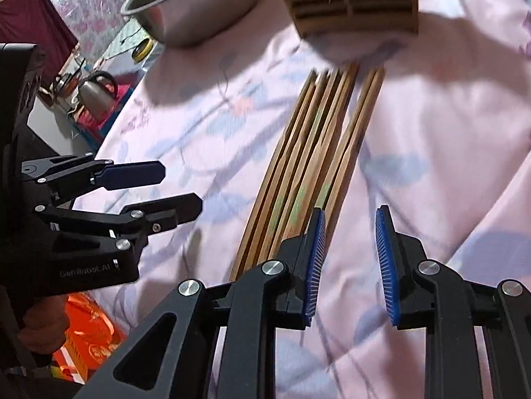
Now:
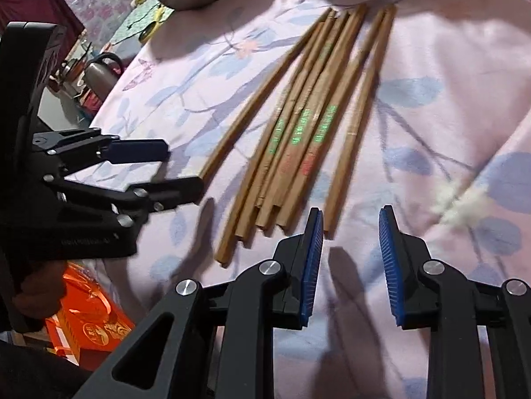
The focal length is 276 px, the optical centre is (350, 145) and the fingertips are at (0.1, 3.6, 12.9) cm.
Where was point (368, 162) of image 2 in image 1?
[358, 241]
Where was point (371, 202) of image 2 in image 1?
[361, 276]
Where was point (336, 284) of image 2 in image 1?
[333, 341]
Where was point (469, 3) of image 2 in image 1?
[458, 59]
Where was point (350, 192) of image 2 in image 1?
[343, 267]
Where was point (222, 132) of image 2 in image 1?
[224, 200]
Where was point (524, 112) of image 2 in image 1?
[502, 187]
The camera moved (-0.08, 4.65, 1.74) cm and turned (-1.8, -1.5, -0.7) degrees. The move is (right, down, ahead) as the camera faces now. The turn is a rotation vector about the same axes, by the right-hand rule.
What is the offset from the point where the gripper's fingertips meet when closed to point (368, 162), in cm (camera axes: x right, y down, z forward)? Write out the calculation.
Same point in image 1: (358, 241)
Lens distortion: small
Without the rotation = (358, 241) rotated by (1.8, 1.5, 0.7) degrees = (364, 232)
Parallax in y = 232 - 162 = 70 px
Pixels from centre = 232 - 145 = 87 px
Depth = (focal length × move down - pixels from centre × move ahead) / parallax = (276 × 4.65 - 87 × 1.74) / 70 = (1283.4 - 151.38) / 70 = 1132.02 / 70 = 16.2 cm
Right of the camera = (x - centre x) × depth / focal length = (368 - 350) × 16.2 / 276 = 1.1 cm
Down from the camera = (y - centre y) × depth / focal length = (162 - 145) × 16.2 / 276 = 1.0 cm
Offset = (right, down, depth) - fingertips = (1.1, 1.0, 16.2) - (0.1, 3.6, 12.9) = (1.0, -2.6, 3.3) cm
Would closing now pinch that exact spot? no
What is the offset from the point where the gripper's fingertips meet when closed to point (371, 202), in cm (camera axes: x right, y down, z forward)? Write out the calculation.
Same point in image 1: (361, 276)
Lens distortion: too large to triangulate
Depth ≈ 14.0 cm
Right of the camera = (x - centre x) × depth / focal length = (371 - 350) × 14.0 / 276 = 1.1 cm
Down from the camera = (y - centre y) × depth / focal length = (202 - 145) × 14.0 / 276 = 2.9 cm
Offset = (right, down, depth) - fingertips = (1.1, 2.9, 14.0) - (0.1, 3.6, 12.9) = (1.0, -0.7, 1.1) cm
Would closing now pinch that exact spot? maybe
